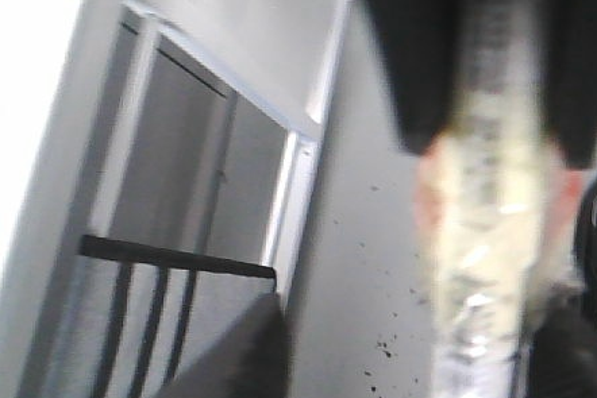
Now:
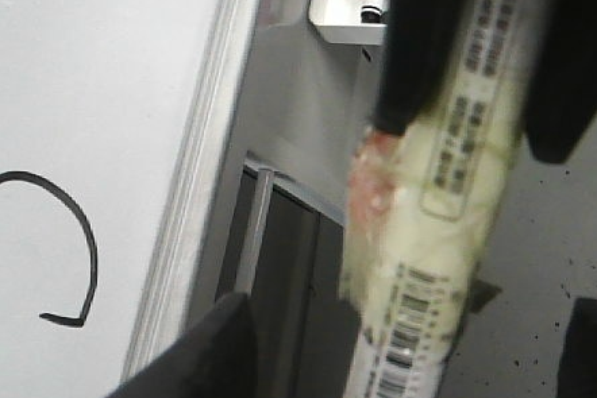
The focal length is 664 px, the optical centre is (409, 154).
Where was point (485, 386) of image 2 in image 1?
[384, 275]
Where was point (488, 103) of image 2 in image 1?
moved
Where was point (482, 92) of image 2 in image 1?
moved
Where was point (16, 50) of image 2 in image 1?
out of view
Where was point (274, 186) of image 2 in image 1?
[161, 35]
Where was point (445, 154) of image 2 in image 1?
moved
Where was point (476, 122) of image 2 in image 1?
moved
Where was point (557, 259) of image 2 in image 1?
hidden
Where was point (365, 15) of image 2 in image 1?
out of view
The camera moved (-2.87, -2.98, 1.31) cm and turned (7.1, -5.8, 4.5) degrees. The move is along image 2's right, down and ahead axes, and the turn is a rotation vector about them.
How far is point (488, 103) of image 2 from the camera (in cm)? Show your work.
In image 1: it moved, so can't triangulate
Depth by eye ≈ 8.3 cm
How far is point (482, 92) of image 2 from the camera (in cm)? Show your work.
In image 1: it moved, so can't triangulate
Depth by eye ≈ 8.3 cm
